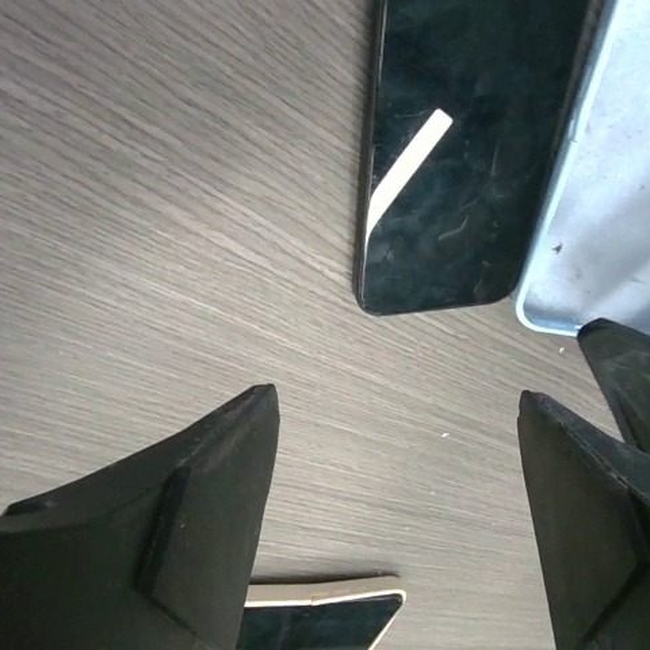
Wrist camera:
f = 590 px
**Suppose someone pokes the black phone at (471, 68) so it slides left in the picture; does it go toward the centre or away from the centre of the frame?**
toward the centre

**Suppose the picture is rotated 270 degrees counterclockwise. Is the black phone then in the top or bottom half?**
bottom

